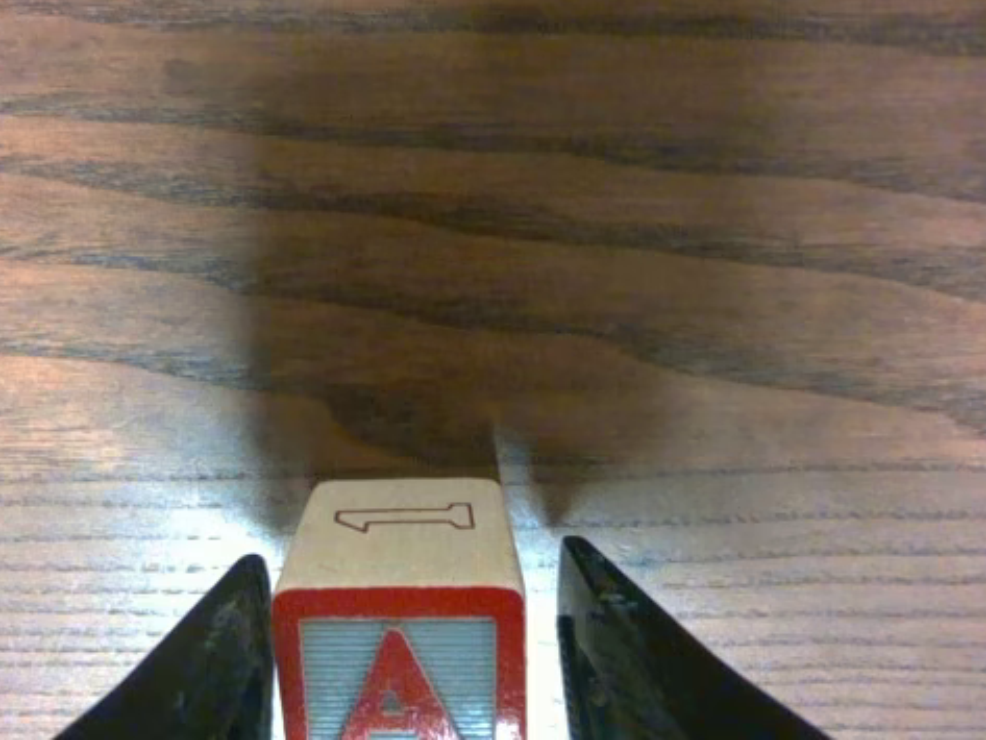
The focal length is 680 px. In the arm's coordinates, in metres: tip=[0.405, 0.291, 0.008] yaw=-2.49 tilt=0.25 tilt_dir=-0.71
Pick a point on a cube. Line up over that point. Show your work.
Cube: pixel (397, 624)
Going straight down, the gripper lands at: (396, 610)
Error right in the image ≈ 0.001 m
Error up in the image ≈ 0.008 m, after correcting for the viewing angle (in raw pixels, the point is below the landing spot)
Image right, in the arm's axes = (cos(yaw), sin(yaw)) = (cos(-2.49), sin(-2.49)) = (-0.795, -0.606)
Image up, in the arm's axes = (-sin(yaw), cos(yaw)) = (0.606, -0.795)
Move = error right × image right + error up × image up = 0.001 × (-0.795, -0.606) + 0.008 × (0.606, -0.795) = (0.004, -0.007) m
Goal = tip + move = (0.405, 0.291) + (0.004, -0.007) = (0.409, 0.284) m
Distance to move = √(0.004² + (-0.007)²) = 0.008 m
Lined up to begin with (within 0.02 m)? 0.008 < 0.02, so yes
